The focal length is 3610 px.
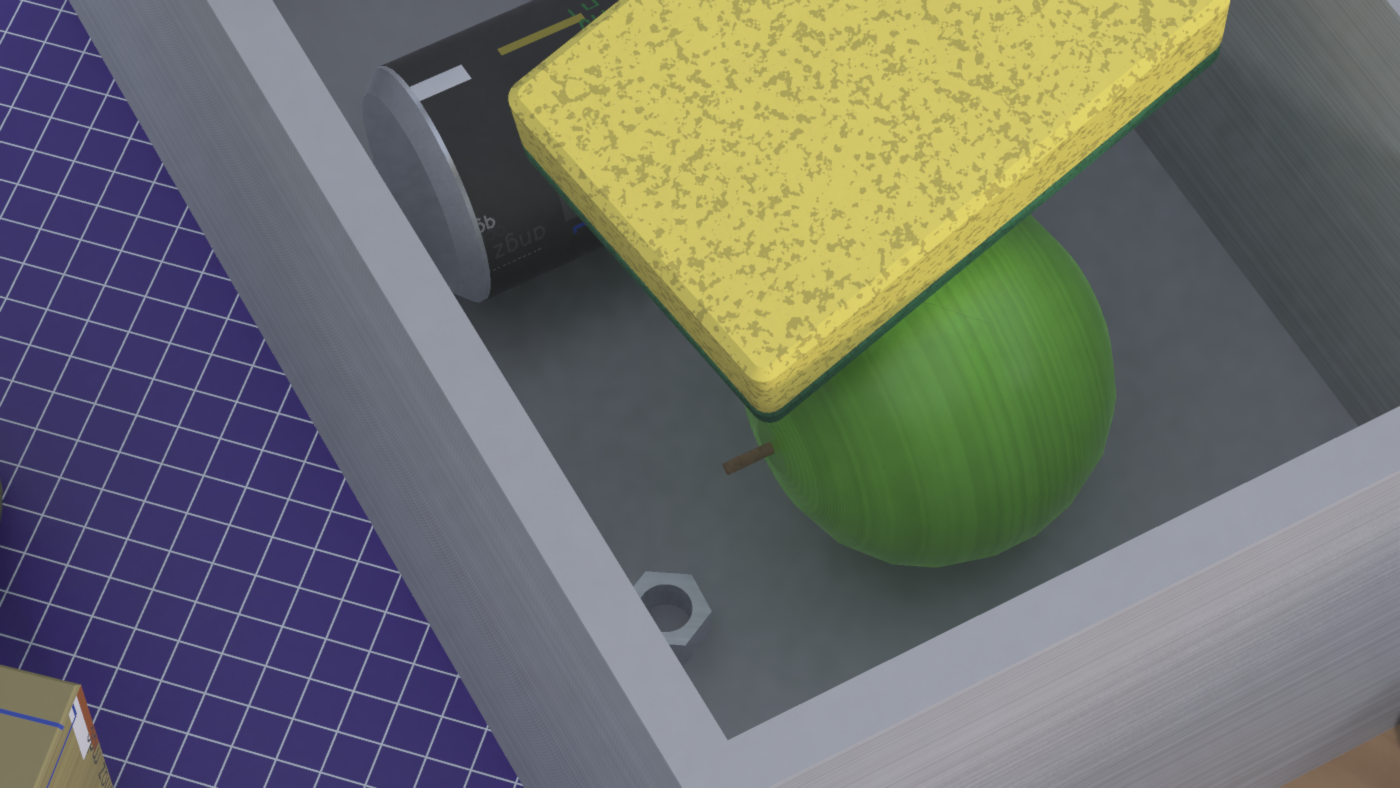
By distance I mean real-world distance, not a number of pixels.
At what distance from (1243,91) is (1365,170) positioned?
0.141 feet

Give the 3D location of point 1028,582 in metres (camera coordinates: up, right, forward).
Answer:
(-0.038, 0.067, 0.730)

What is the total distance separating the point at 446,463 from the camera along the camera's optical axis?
25.22 inches

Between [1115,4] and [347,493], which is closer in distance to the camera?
[1115,4]

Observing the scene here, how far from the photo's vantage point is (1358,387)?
0.742 m

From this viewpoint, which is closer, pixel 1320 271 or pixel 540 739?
pixel 540 739

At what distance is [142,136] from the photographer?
31.16 inches

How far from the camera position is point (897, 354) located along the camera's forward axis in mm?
675

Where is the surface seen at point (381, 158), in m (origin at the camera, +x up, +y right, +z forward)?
(0.050, -0.067, 0.759)

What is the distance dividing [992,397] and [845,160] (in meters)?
0.056

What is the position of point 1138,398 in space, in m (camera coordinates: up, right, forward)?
(-0.001, 0.092, 0.753)

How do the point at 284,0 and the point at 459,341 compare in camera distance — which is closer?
the point at 459,341

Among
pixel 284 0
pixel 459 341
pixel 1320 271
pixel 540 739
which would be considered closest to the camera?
pixel 459 341

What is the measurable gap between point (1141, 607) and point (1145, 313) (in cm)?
17.6

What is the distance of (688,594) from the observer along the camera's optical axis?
71.9cm

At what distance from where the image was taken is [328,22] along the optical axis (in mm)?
804

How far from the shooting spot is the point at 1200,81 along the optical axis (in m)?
0.748

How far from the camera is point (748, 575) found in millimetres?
731

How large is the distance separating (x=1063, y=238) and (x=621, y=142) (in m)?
0.151

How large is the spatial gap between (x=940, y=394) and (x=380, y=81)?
5.64 inches

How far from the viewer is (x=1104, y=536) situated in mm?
736

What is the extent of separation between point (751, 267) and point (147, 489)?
0.162 metres

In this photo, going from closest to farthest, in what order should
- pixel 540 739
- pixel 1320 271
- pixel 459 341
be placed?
1. pixel 459 341
2. pixel 540 739
3. pixel 1320 271
